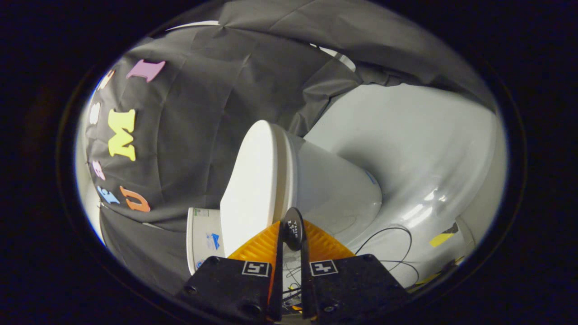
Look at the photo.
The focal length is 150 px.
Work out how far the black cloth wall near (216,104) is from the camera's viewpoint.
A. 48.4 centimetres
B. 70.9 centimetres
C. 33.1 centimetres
B
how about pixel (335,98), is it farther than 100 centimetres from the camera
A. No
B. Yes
A
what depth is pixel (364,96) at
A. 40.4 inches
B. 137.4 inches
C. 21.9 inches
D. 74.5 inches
C
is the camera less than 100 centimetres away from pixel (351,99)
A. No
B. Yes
B
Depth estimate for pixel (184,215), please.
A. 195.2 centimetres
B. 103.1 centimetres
B
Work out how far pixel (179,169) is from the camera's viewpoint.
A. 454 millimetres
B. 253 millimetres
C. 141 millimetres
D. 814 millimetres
D
